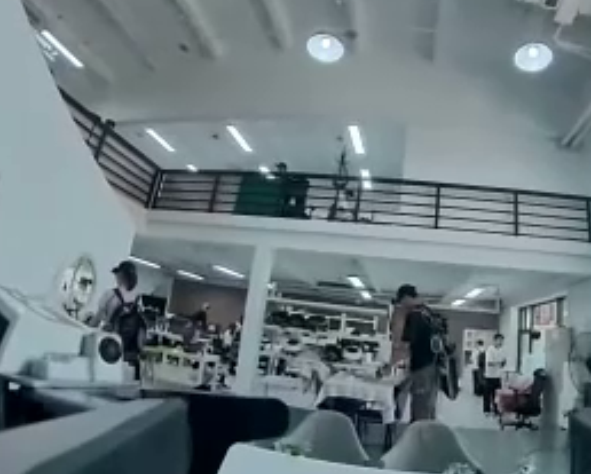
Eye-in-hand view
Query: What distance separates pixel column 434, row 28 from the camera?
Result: 5.22 m
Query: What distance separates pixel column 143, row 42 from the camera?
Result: 6.95 m
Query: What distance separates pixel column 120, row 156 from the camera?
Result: 6.11 m
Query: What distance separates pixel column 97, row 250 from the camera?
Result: 3.75 m
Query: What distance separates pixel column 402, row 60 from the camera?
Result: 6.05 m
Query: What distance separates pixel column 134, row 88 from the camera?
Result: 7.77 m
